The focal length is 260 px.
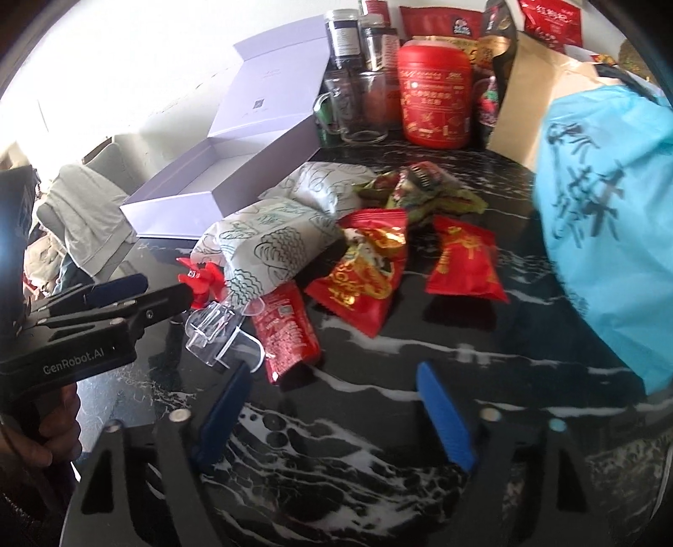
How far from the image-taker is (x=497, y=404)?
0.110 meters

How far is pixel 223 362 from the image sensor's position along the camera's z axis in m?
0.155

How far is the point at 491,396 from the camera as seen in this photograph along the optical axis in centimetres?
11.3

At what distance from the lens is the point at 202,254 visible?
7.10 inches

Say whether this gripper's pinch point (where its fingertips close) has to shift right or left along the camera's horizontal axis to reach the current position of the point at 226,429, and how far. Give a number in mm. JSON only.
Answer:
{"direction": "left", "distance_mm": 39}

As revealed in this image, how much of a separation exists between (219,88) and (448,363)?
811mm

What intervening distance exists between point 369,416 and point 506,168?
1.096ft

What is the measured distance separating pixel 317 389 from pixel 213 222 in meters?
0.181

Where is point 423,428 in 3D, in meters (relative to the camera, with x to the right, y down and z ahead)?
(0.045, 0.069, 0.112)

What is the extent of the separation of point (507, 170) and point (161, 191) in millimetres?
504

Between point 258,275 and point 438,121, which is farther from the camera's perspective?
point 438,121

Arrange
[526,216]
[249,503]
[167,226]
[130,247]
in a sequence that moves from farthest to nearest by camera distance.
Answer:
[130,247] > [167,226] > [526,216] > [249,503]

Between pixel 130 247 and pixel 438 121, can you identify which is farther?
pixel 130 247

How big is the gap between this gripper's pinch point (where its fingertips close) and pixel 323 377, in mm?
17

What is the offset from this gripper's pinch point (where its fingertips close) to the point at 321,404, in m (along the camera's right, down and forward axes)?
(-0.008, 0.024, 0.000)

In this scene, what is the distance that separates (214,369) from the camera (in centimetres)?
15.3

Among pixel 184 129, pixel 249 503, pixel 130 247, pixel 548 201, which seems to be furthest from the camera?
pixel 130 247

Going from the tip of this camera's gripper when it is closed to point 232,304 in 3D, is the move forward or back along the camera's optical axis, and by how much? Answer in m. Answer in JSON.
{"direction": "forward", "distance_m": 0.023}

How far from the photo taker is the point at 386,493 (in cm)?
9.4

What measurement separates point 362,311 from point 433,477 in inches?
4.08

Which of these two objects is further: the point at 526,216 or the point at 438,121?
the point at 438,121

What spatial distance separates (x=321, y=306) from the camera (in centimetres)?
17.0

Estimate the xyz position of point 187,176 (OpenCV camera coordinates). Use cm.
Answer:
(-25.4, -19.7, 36.4)

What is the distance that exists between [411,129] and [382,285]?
27.8 centimetres

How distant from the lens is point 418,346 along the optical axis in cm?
14.1

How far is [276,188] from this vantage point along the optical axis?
21.8 cm

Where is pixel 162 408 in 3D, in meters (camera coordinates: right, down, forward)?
(-0.119, 0.082, 0.137)
